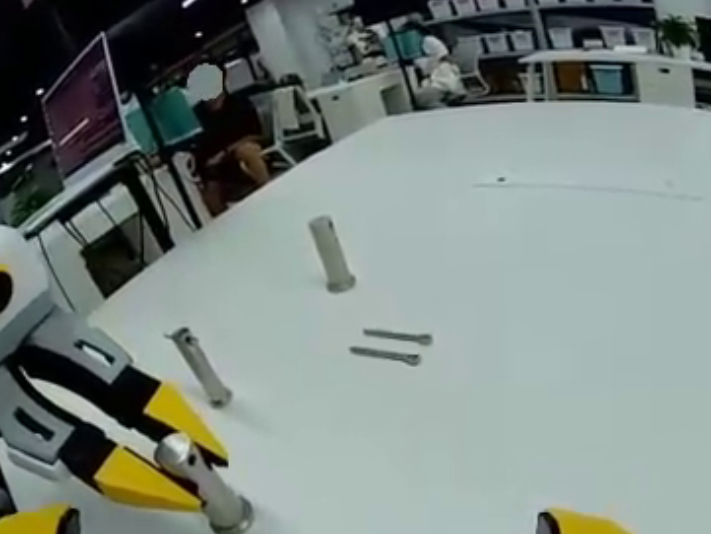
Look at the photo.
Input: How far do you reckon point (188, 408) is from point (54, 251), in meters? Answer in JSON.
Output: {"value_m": 1.85}
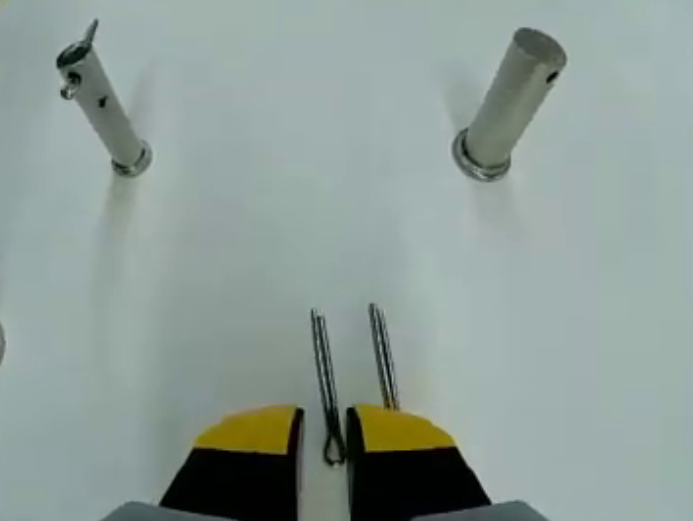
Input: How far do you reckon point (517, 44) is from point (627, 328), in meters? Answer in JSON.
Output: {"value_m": 0.12}
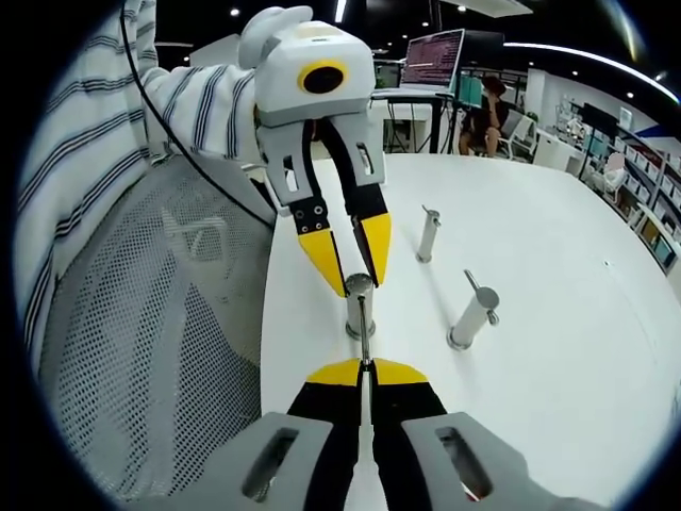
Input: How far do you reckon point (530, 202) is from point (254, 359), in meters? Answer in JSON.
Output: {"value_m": 0.56}
